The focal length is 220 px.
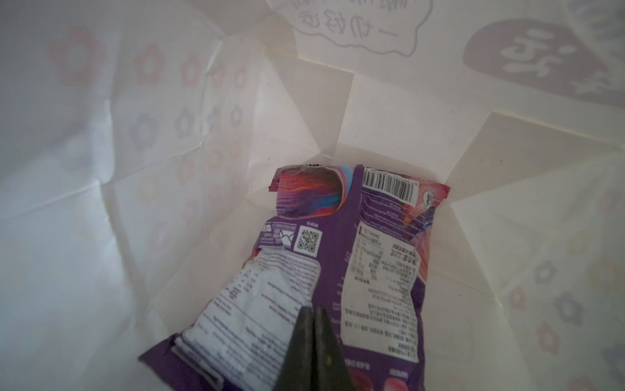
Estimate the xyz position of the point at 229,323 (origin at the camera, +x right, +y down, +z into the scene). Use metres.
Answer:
(-0.037, 0.056, 0.100)

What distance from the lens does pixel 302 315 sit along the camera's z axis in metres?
0.086

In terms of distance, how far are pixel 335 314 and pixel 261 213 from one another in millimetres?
94

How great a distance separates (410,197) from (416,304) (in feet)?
0.216

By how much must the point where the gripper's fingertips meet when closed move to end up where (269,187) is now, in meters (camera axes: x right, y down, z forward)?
(-0.035, -0.053, 0.088)

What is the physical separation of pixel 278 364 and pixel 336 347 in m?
0.037

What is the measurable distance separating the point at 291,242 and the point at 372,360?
0.227ft

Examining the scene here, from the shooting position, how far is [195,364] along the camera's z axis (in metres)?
0.093

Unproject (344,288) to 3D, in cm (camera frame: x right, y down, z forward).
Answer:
(1.9, 5.0, 12.1)

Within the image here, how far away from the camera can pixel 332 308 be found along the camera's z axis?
0.113 m

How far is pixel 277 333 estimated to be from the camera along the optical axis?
9.9 centimetres

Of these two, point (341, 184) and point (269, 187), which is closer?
point (341, 184)

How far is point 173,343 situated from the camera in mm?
96

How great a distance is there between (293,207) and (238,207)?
0.175ft

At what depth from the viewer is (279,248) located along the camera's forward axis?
0.134m

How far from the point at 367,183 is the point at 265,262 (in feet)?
0.284

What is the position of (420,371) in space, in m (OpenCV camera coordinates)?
(0.052, 0.081, 0.104)

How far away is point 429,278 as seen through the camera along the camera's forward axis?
0.162m

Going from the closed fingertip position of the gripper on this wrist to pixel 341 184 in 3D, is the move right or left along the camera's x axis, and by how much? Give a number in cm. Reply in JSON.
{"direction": "right", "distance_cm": 2.2}

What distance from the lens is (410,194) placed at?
0.159 m

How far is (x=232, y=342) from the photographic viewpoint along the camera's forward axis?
0.096 meters
